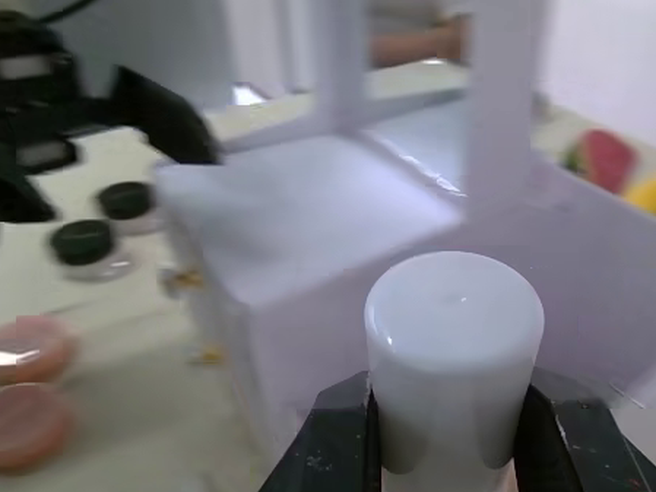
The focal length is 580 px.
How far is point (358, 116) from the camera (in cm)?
38.2
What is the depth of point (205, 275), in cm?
26.7
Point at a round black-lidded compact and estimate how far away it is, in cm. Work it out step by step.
Pixel: (86, 247)
Edge pixels: (62, 265), (117, 238)
Size in the image = sqrt((117 - 62)**2 + (265 - 238)**2) = 61 px
Physical size ~ 4.7 cm
Depth = focal length * physical size / size in the image = 580 * 4.7 / 61 = 44.7 cm
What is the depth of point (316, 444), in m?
0.073
